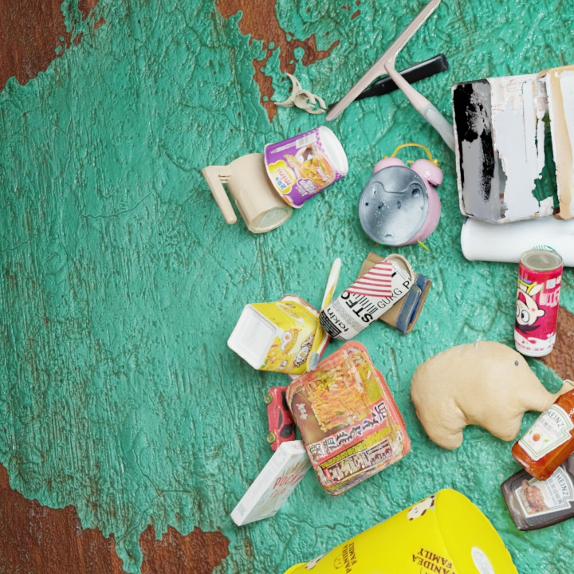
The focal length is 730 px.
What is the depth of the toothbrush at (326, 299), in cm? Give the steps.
Edges: (339, 258), (314, 368)
Real size across the view ≈ 17.2 cm
Apparent size = √((339 − 314)² + (368 − 258)²) = 113 px
Distance = focal length × real size ÷ apparent size = 730 × 17.2 ÷ 113 = 111.1 cm
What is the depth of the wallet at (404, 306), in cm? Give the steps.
Edges: (360, 269), (423, 306)
Real size across the view ≈ 10.8 cm
Apparent size = √((423 − 360)² + (306 − 269)²) = 73 px
Distance = focal length × real size ÷ apparent size = 730 × 10.8 ÷ 73 = 108.0 cm
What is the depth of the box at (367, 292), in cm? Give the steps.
Edges: (324, 330), (407, 261)
Real size across the view ≈ 15.7 cm
Apparent size = √((407 − 324)² + (330 − 261)²) = 108 px
Distance = focal length × real size ÷ apparent size = 730 × 15.7 ÷ 108 = 106.1 cm
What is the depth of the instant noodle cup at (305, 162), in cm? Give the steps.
Edges: (269, 180), (345, 152)
Real size across the view ≈ 12.5 cm
Apparent size = √((345 − 269)² + (180 − 152)²) = 81 px
Distance = focal length × real size ÷ apparent size = 730 × 12.5 ÷ 81 = 112.7 cm
